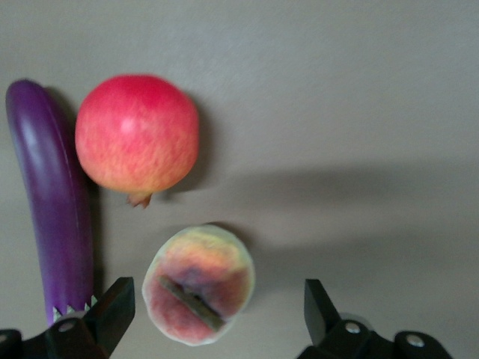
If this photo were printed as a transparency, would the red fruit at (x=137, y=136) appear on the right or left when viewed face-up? Left.
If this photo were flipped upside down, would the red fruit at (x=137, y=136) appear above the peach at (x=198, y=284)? No.
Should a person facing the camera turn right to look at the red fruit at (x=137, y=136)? Yes.
